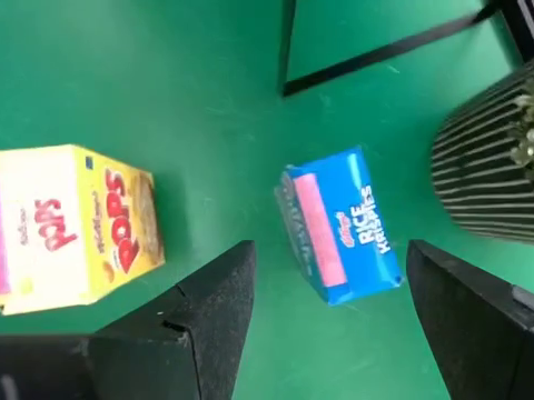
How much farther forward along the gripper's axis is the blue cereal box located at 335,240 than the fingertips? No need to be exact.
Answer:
6 cm.
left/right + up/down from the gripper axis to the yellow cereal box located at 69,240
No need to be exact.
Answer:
Left: 12 cm, down: 2 cm.
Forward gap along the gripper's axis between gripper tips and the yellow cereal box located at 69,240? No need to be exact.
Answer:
5 cm.
